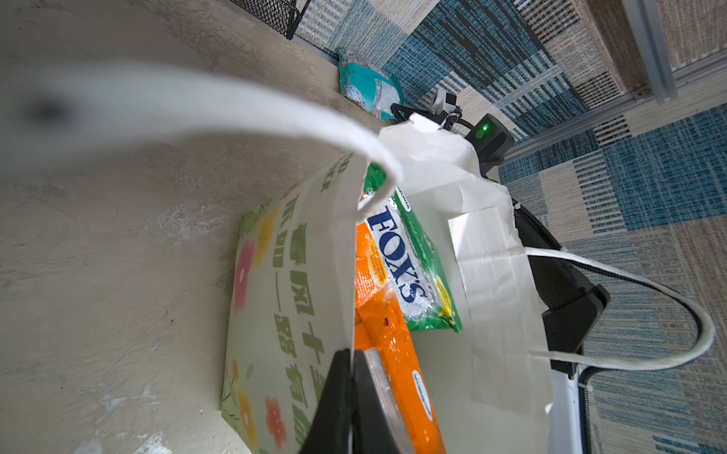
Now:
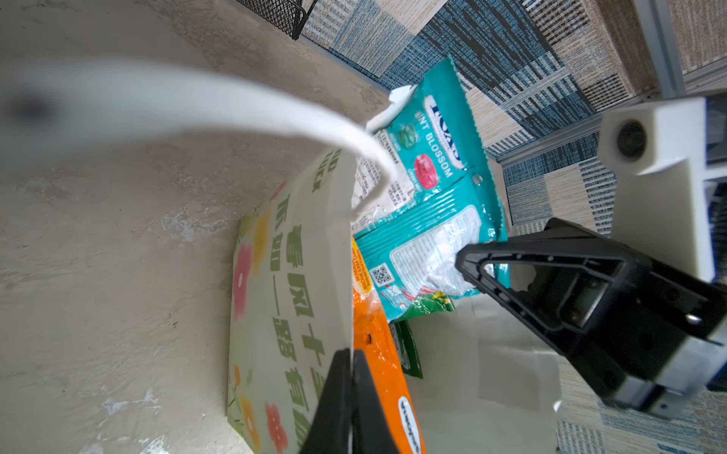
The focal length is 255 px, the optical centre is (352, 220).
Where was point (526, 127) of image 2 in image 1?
[520, 125]
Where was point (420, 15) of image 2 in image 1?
[413, 14]
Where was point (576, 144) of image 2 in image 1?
[570, 141]
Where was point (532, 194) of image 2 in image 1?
[528, 191]
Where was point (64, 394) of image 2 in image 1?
[62, 390]
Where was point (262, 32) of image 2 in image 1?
[257, 33]
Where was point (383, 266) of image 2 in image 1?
moved
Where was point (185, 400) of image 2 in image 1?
[183, 396]
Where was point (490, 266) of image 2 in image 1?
moved
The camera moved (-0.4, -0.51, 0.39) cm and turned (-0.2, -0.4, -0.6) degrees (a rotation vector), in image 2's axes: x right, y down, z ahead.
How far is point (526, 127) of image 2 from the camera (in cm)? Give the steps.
Match in image 1: (520, 125)
Lens distortion: small
With the camera's turn undone = (520, 125) rotated by (0.2, 0.4, 0.6) degrees = (524, 125)
Disparity in x = 524 − 526 = -2 px, too small to triangulate
Depth by eye ≈ 75.6 cm
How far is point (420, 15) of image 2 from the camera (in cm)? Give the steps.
Match in image 1: (413, 14)
Lens distortion: small, but non-square pixels can throw off triangulation
Depth by eye ≈ 45.8 cm
